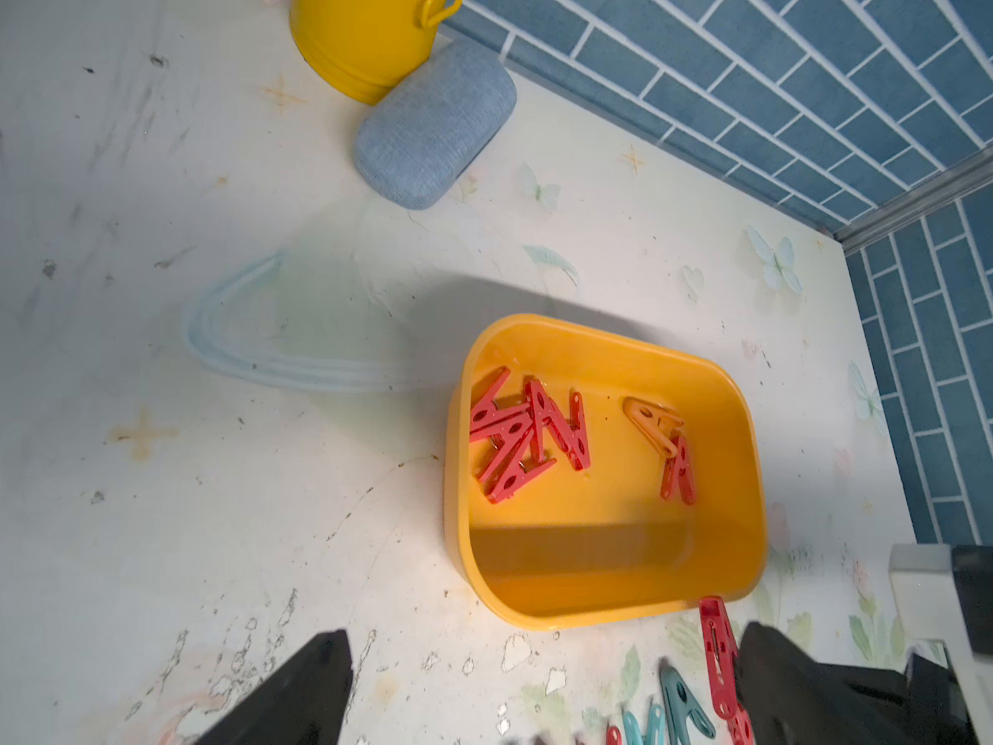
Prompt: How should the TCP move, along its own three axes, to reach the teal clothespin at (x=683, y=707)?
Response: right 10.2 centimetres, then down 24.2 centimetres, then forward 11.5 centimetres

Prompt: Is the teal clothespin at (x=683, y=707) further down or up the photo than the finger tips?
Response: down

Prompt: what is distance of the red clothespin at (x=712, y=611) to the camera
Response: 26.1 centimetres

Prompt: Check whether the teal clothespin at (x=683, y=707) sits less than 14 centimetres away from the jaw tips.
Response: no

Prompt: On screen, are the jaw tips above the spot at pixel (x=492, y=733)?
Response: yes

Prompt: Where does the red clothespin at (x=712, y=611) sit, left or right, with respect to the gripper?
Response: right

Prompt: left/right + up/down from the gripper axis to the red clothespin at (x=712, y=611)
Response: right 10.5 centimetres, then down 14.2 centimetres

